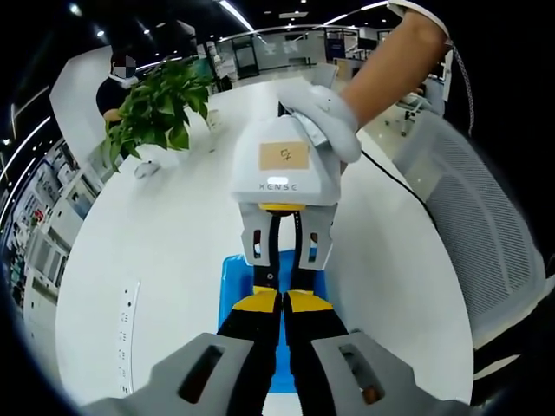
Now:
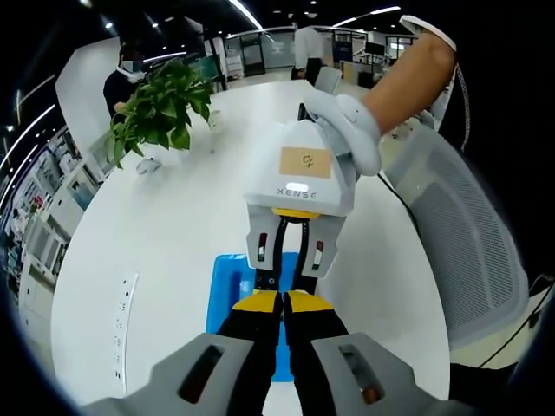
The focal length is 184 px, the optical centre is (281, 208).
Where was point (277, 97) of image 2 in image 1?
[274, 95]
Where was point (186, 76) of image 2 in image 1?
[182, 74]
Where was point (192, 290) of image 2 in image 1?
[199, 296]
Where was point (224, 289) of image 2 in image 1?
[234, 292]
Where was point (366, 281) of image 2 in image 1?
[384, 274]
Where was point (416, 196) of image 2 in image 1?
[425, 185]
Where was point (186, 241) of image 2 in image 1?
[189, 243]
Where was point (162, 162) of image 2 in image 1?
[161, 164]
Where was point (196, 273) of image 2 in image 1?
[202, 277]
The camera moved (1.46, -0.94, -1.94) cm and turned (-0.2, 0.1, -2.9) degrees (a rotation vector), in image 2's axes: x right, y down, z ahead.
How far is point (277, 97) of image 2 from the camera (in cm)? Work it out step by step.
Same point in image 1: (274, 95)
Lens distortion: too large to triangulate
Depth ≈ 92.5 cm
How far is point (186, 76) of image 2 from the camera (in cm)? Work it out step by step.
Same point in image 1: (182, 74)
Lens distortion: too large to triangulate
Depth ≈ 38.6 cm
